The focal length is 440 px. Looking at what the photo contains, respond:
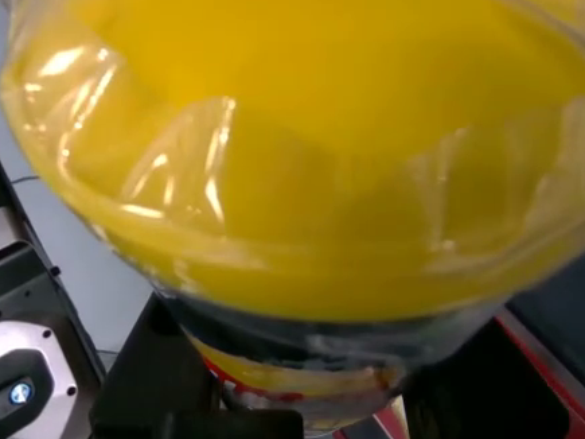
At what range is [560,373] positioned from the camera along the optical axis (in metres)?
0.178

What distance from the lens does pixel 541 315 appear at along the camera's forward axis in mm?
186

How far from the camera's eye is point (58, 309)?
41.1 cm

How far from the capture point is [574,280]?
0.193m
